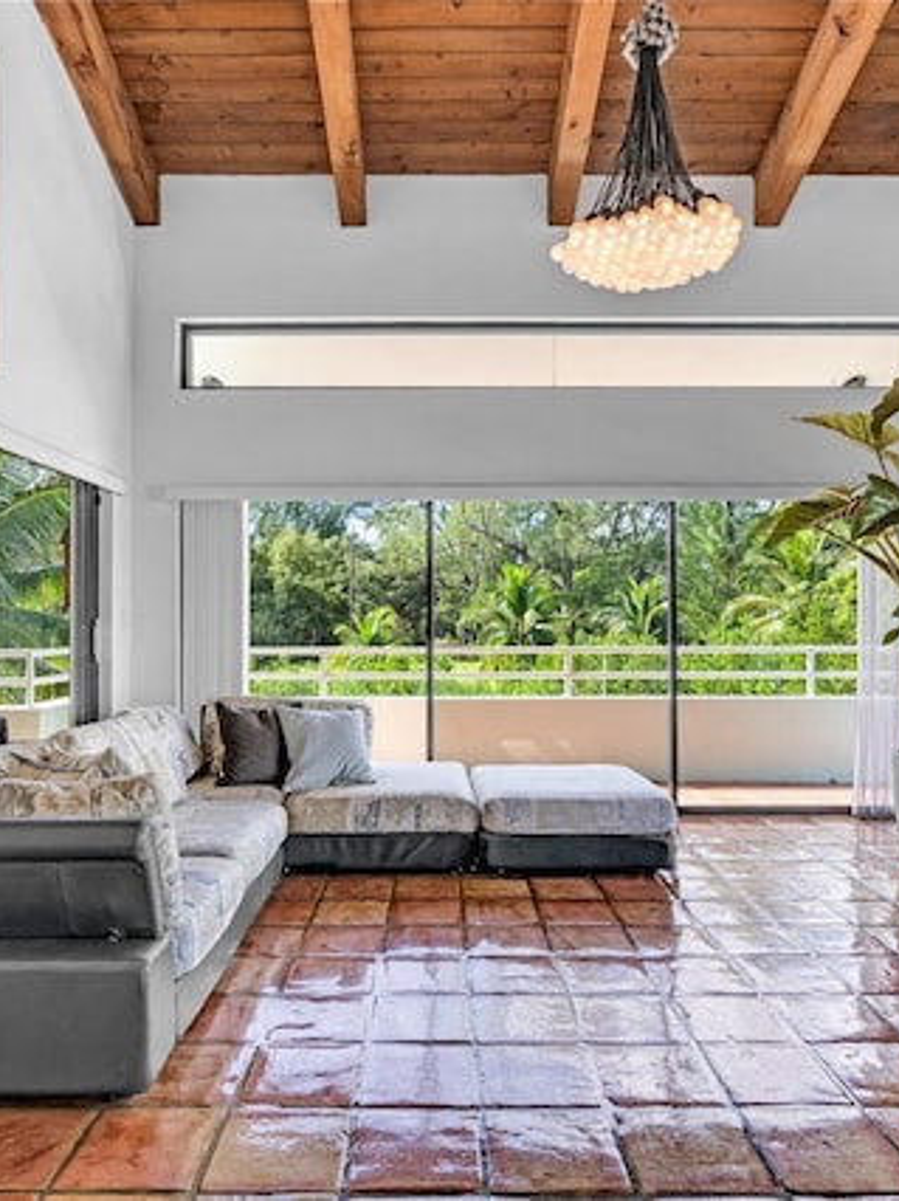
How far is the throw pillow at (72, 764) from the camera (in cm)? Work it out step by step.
Edges: (8, 761), (120, 764)
Real size ≈ 38.1 cm
Size in pixels = √((120 − 8)² + (764 − 761)²) = 112 px
Focal length ≈ 990 px
Distance = focal length × real size ÷ size in pixels = 990 × 38.1 ÷ 112 = 336.8 cm
